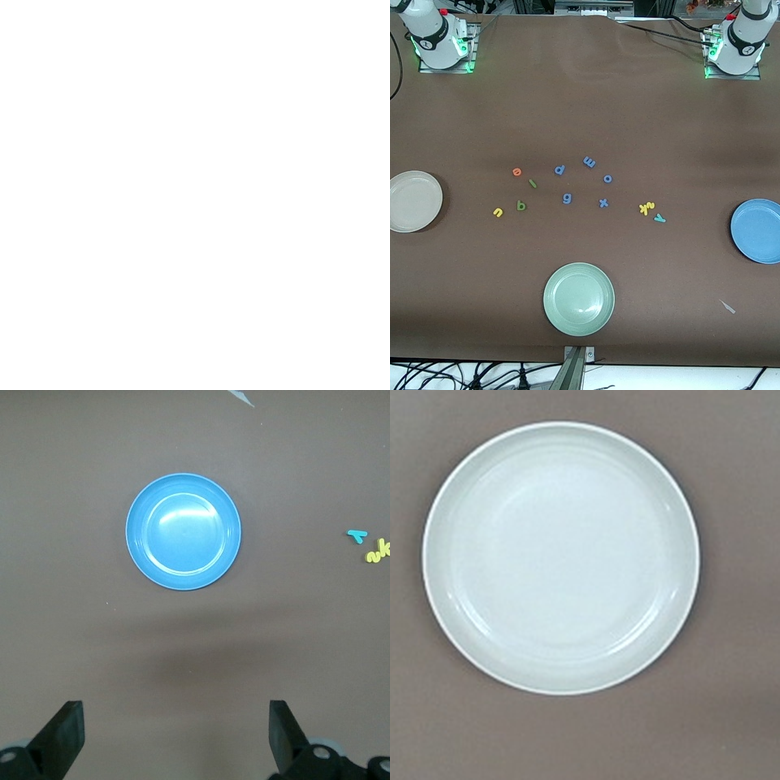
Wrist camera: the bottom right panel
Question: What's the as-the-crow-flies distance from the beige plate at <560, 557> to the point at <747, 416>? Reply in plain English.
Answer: My estimate is 0.169 metres.

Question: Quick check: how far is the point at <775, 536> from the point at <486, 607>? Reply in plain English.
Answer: Best guess: 0.222 metres.

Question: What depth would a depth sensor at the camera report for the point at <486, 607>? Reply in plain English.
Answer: 0.538 metres.

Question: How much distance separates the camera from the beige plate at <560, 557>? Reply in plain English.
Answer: 0.533 metres, roughly.

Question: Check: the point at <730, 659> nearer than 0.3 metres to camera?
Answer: no

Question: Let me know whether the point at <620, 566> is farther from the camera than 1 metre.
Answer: no

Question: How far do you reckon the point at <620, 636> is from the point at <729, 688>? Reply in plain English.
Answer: Somewhere around 0.097 metres.

